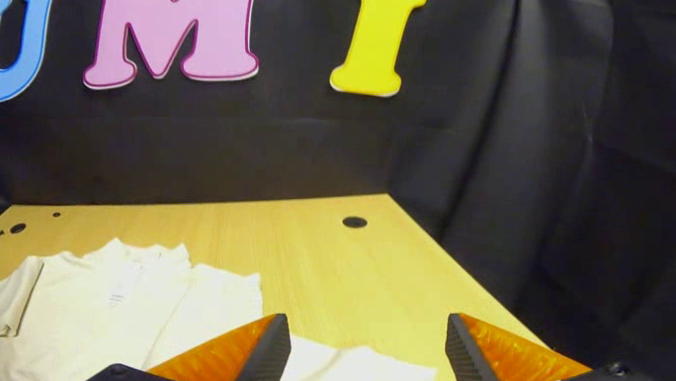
Estimate how far from the lens the point at (x=383, y=58) is. Give it in centimetres. A rough figure will do. Spell it out.
sixty-four centimetres

Depth estimate for the point at (x=396, y=121), please. Give it in centimetres. A rough figure will do. Spell it out.
seventy-five centimetres

Which of these is closer to the viewer: the point at (x=194, y=109) or the point at (x=545, y=130)?
the point at (x=194, y=109)

Please give distance of the point at (x=608, y=167) from the point at (x=383, y=58). Give it in centimetres. A rough figure will do. Spell it out.
fifty-nine centimetres

How far does the camera sit from the point at (x=401, y=106)? Give it in centimetres. A rough figure will do. Spell it out.
seventy-three centimetres

If I'm looking through this camera, how far away is the point at (x=608, y=167)? Give it in centimetres. A rough figure will do. Spell it out.
fifty-two centimetres

Give the depth of the point at (x=265, y=0) relative to the camera. Give it in centimetres. A rough figure will do. Spell it out.
forty-eight centimetres

How far does the point at (x=265, y=0) sit from the point at (x=545, y=130)? Give it in centimetres. A rough figure will do. Spell it out.
seventy-two centimetres

